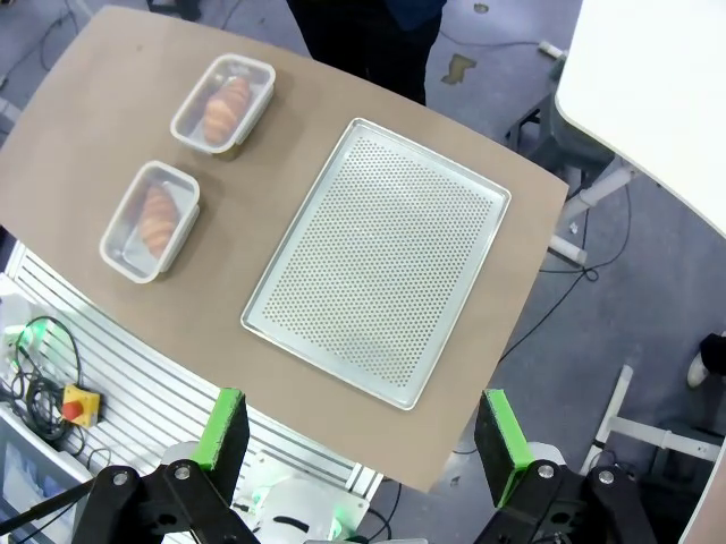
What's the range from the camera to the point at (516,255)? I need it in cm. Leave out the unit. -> 66.7
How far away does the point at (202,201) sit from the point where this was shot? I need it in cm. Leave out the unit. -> 67.0
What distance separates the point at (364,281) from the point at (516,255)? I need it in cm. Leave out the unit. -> 26.3
